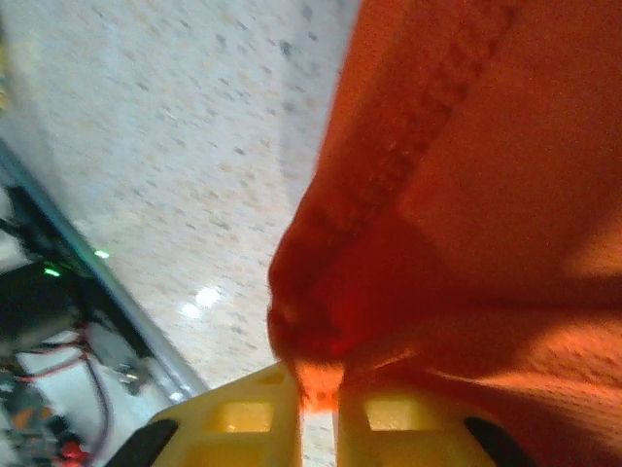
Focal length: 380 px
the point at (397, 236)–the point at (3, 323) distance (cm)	28.3
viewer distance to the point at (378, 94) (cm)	8.6
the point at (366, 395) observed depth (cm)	7.1
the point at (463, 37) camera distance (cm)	7.5
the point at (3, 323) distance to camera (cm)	25.3
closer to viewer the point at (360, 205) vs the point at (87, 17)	point at (360, 205)
